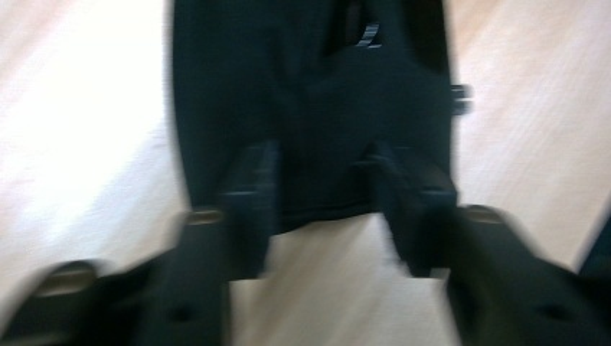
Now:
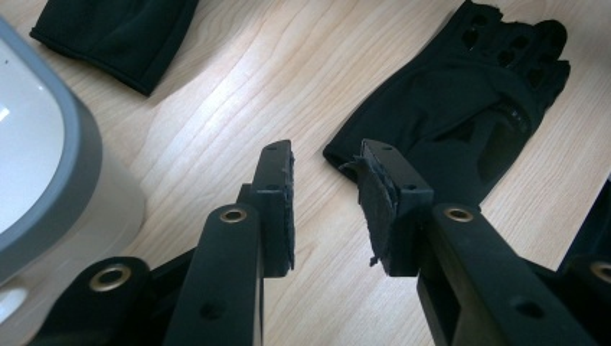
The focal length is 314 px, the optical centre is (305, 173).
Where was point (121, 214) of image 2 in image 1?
out of view
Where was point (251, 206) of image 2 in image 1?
on the gripper
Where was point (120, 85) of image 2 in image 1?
out of view
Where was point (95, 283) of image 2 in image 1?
on the gripper
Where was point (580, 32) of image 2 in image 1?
out of view
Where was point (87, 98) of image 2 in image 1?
out of view
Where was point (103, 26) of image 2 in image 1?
out of view
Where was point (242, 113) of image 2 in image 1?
out of view
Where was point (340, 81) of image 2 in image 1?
out of view
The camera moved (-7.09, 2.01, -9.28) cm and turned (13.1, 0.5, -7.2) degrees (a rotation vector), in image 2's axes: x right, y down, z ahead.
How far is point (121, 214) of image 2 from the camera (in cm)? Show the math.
Same point in image 1: out of view, so can't triangulate
Estimated depth ≈ 14.2 cm
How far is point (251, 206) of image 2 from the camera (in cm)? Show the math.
Same point in image 1: it moves with the camera, so can't triangulate
Estimated depth ≈ 7.9 cm
